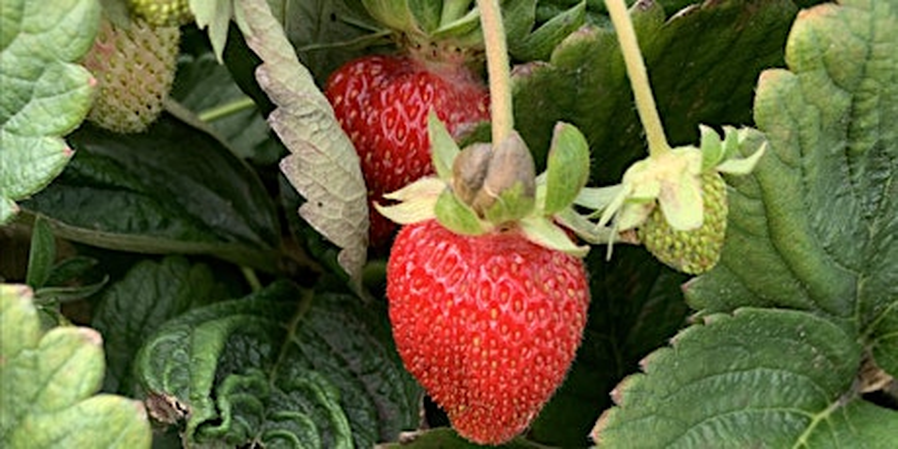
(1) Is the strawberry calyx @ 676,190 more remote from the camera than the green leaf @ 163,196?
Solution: no
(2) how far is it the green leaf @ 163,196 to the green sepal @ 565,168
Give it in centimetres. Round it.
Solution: 13cm
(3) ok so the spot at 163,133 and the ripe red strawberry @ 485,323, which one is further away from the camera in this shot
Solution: the spot at 163,133
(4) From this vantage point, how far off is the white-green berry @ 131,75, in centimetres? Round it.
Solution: 44cm
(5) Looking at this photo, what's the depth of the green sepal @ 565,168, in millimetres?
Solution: 401mm
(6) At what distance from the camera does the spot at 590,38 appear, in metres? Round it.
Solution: 0.43m
